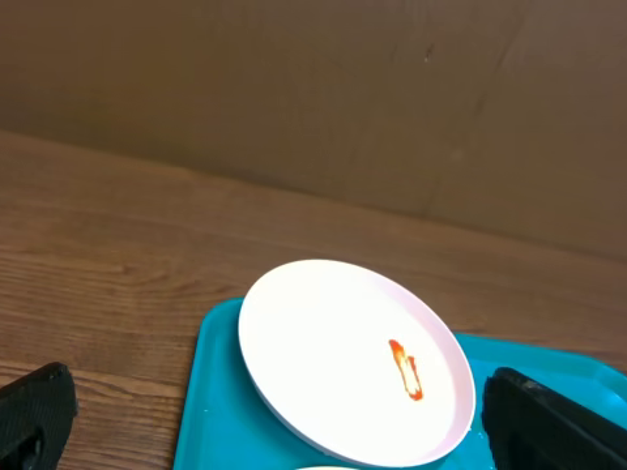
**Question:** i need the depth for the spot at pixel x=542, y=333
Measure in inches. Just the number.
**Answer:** 19.2

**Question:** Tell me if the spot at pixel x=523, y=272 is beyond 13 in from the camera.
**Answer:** yes

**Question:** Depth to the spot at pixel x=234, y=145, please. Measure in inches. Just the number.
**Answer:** 23.2

